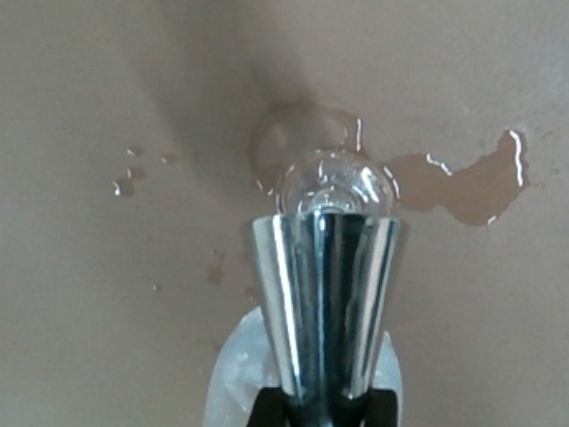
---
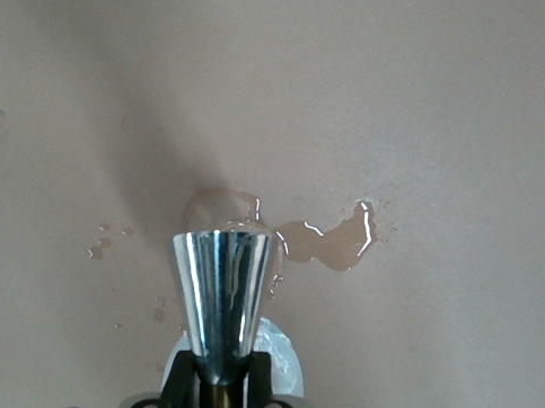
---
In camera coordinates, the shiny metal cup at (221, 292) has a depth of 0.137 m.
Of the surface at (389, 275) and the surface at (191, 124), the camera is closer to the surface at (191, 124).
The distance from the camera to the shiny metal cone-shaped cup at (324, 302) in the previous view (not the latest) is 0.143 m.
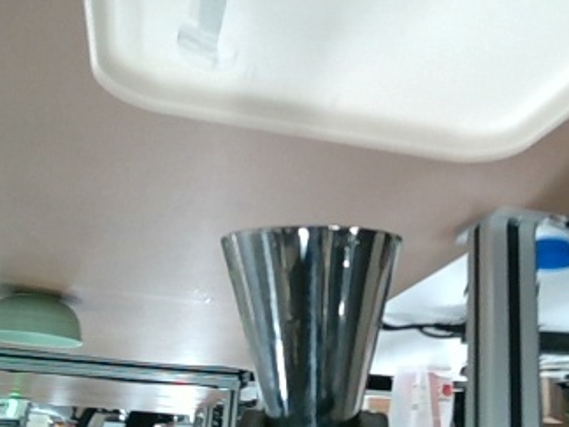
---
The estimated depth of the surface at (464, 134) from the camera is 0.372 m.
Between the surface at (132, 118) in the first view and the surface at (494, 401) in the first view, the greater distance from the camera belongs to the surface at (494, 401) in the first view.
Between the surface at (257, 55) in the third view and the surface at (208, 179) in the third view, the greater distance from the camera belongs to the surface at (208, 179) in the third view.
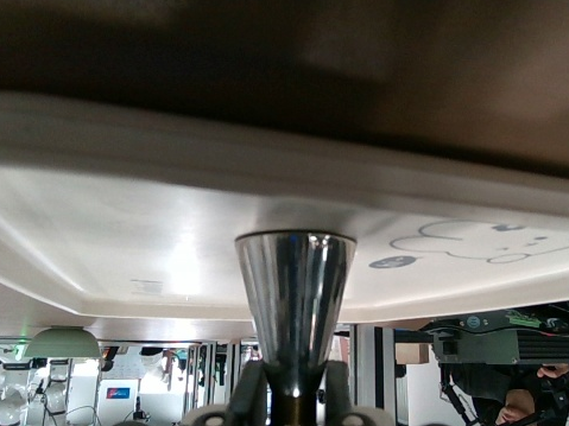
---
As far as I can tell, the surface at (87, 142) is 0.070 m from the camera.
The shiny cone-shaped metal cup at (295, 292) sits 0.134 m from the camera.
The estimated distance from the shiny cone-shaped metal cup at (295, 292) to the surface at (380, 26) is 0.088 m.
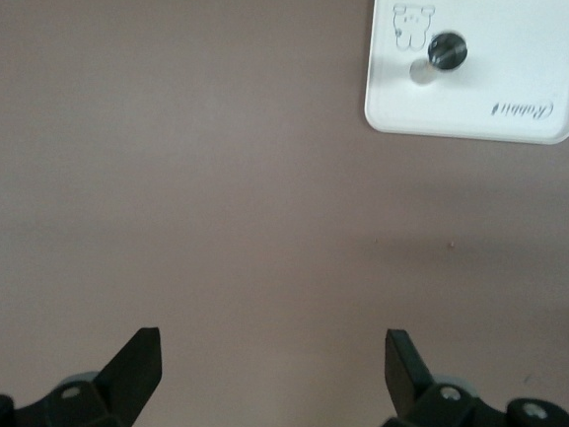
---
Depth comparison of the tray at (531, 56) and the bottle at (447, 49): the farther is the tray.
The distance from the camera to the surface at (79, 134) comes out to 0.637 m.
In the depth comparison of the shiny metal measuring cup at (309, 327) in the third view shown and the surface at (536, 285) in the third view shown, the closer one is the shiny metal measuring cup at (309, 327) in the third view shown.
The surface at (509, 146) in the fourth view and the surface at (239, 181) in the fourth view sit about 0.053 m from each other.
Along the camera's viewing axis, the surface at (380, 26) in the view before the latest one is 0.060 m out.
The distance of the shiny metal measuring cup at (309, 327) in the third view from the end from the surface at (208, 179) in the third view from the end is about 0.356 m.
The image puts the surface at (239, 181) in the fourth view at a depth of 0.077 m.
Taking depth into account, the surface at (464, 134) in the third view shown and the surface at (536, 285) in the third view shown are 0.168 m apart.
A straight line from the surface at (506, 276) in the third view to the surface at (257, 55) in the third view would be 0.261 m long.
